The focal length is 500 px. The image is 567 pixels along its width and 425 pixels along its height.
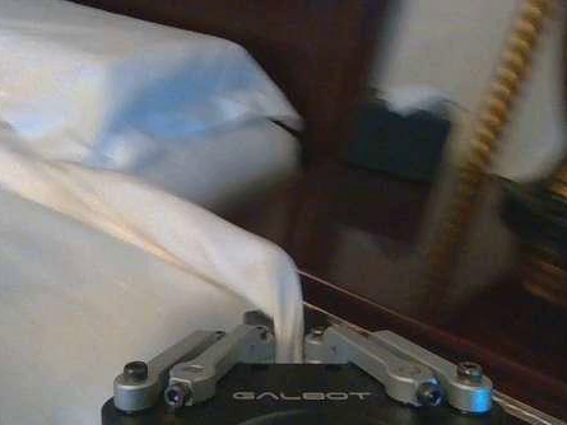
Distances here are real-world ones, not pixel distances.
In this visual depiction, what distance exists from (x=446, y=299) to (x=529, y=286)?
0.100 m

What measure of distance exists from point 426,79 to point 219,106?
35.2cm

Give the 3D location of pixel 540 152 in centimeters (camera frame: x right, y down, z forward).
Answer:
(39.2, -9.3, 77.7)

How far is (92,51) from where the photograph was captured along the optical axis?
58.7 centimetres

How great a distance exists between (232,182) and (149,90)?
16.1 centimetres

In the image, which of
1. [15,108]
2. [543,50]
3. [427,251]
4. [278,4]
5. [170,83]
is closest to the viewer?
[427,251]

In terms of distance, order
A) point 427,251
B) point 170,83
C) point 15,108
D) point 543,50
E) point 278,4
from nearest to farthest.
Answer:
point 427,251 < point 15,108 < point 170,83 < point 543,50 < point 278,4

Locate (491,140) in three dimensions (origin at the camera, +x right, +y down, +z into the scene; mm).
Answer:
(323, -113, 791)

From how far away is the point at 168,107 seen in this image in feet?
2.116

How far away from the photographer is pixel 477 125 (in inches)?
31.89

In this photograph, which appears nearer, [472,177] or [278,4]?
[472,177]

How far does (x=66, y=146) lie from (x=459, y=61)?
610 millimetres

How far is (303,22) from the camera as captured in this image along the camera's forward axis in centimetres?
86.0

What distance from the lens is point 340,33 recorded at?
816mm

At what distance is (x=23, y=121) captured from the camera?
1.823ft

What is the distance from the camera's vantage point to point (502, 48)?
0.767m

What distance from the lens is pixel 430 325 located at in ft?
1.233

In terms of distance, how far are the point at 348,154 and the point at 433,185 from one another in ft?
0.375

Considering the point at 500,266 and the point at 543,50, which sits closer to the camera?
the point at 500,266

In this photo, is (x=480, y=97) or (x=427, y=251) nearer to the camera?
(x=427, y=251)

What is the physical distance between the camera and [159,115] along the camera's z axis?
2.070 ft

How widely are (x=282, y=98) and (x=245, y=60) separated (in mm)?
93

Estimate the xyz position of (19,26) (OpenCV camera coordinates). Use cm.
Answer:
(-35.2, -24.9, 64.3)
